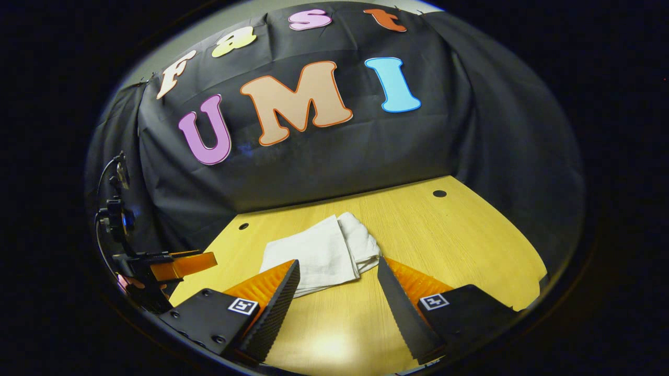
Please tell me the depth of the surface at (368,83) as seen from the camera. A rough figure will do.
Answer: about 0.48 m
Please tell me the depth of the surface at (459,125) as seen from the camera. A rough figure will do.
Answer: about 0.53 m
Please tell me the depth of the surface at (307,242) as seen from the camera. A rough figure will do.
Answer: about 0.44 m
Please tell me the depth of the surface at (387,186) as seen from the camera. A rough figure will do.
Answer: about 0.69 m
Please tell me the depth of the surface at (346,90) as seen from the camera. A rough figure will do.
Answer: about 0.49 m
Please tell me the depth of the surface at (325,91) as seen from the camera. A rough figure will do.
Answer: about 0.49 m
Give the 3D distance separating the surface at (387,186) and the surface at (346,90). A rough figure will do.
Answer: about 0.46 m
How much distance separates the camera from the surface at (245,297)? A rough figure will do.
Answer: about 0.08 m
